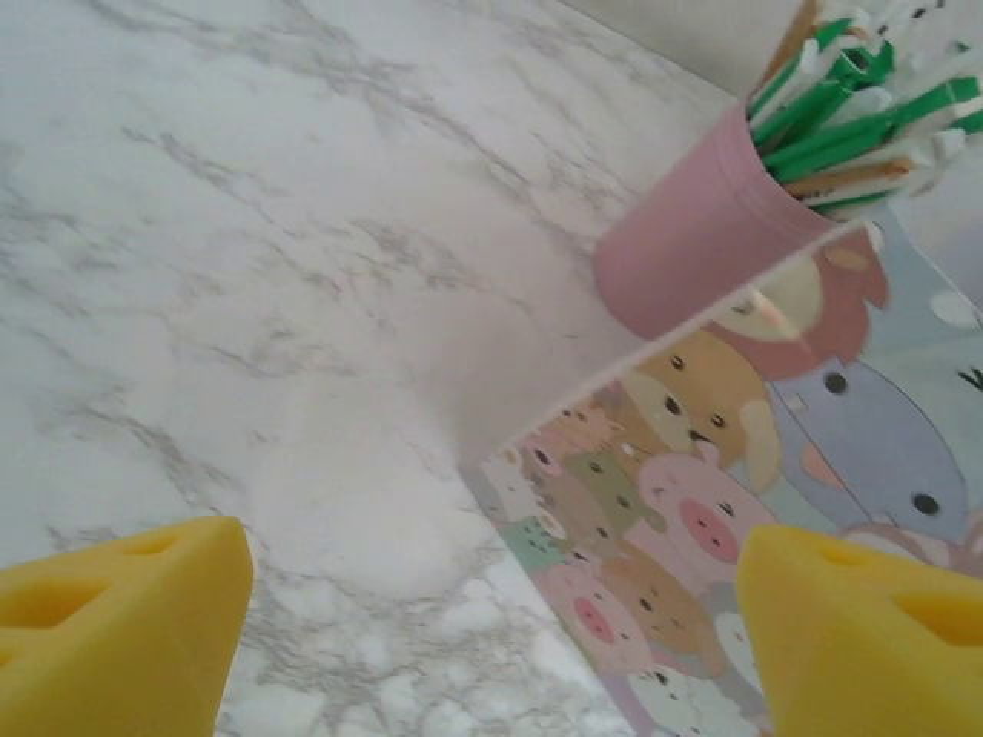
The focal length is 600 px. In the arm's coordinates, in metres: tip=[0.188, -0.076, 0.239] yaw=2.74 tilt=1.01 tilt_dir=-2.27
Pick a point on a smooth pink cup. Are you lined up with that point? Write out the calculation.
Smooth pink cup: pixel (718, 223)
Where the gripper would land if it went straight down: (295, 610)
Offset right in the image ≈ 0.192 m
Offset up in the image ≈ 0.211 m
Image right, in the arm's axes = (cos(yaw), sin(yaw)) = (cos(2.74), sin(2.74)) = (-0.920, 0.391)
Image up, in the arm's axes = (-sin(yaw), cos(yaw)) = (-0.391, -0.920)
Move = offset right × image right + offset up × image up = 0.192 × (-0.920, 0.391) + 0.211 × (-0.391, -0.920) = (-0.259, -0.119) m
New position = tip + move = (0.188, -0.076) + (-0.259, -0.119) = (-0.071, -0.195) m
Length of the move = √((-0.259)² + (-0.119)²) = 0.285 m
Lined up (within 0.02 m)? 0.285 ≥ 0.02, so no
